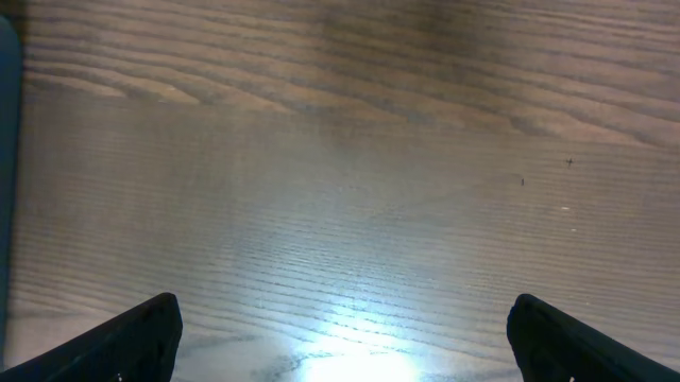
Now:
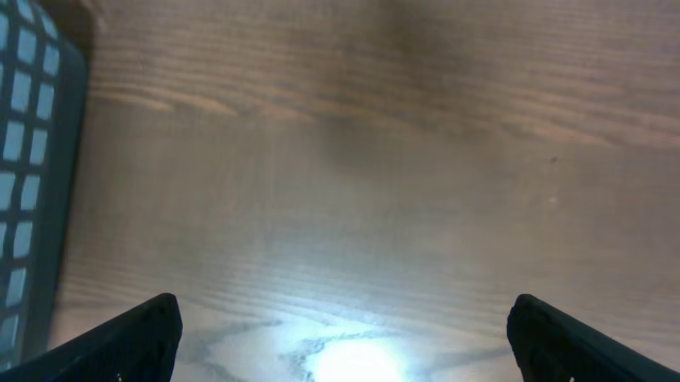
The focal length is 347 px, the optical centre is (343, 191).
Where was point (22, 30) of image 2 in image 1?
out of view
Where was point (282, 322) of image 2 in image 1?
[254, 337]
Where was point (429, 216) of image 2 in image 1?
[421, 225]
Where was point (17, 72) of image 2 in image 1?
out of view
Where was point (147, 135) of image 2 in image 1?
[96, 126]
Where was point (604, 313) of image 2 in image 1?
[613, 336]
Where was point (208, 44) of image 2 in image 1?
[163, 15]
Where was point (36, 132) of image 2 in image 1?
out of view
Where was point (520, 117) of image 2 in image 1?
[533, 109]
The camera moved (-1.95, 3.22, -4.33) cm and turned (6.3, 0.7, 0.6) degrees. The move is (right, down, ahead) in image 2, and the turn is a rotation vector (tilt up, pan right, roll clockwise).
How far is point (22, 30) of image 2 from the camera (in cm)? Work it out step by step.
In image 1: out of view, so can't triangulate
Depth by eye ~ 24.8 cm
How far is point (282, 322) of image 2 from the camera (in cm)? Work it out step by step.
In image 1: (254, 337)
Lens distortion: small
Without the rotation = (254, 337) rotated by (-6.3, -0.7, -0.6) degrees = (246, 386)
Disparity in y = 386 - 322 = 64 px
Pixels from centre = 386 - 191 = 195 px
Depth = (focal length * move down - pixels from centre * move ahead) / disparity = (347 * 3.22 - 195 * (-4.33)) / 64 = (1117.34 - (-844.35)) / 64 = 1961.69 / 64 = 30.7 cm
